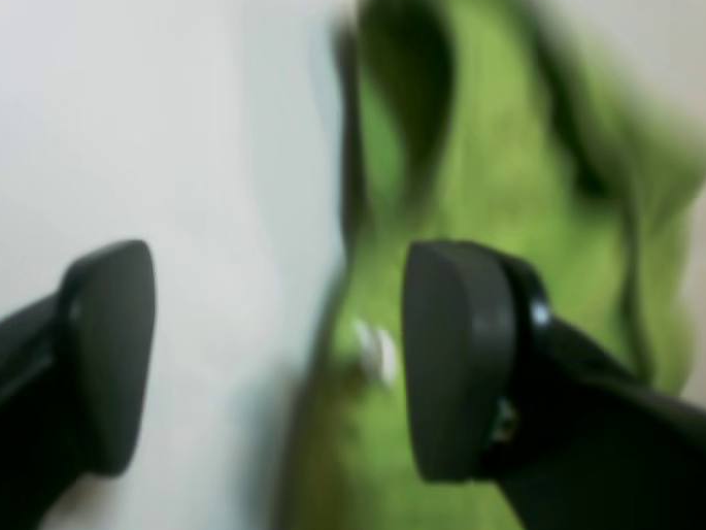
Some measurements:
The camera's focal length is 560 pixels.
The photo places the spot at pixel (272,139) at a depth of 16.2 centimetres.
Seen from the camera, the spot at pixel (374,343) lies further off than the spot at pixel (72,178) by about 4.6 centimetres.
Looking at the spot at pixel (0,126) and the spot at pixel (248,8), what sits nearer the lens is the spot at pixel (0,126).
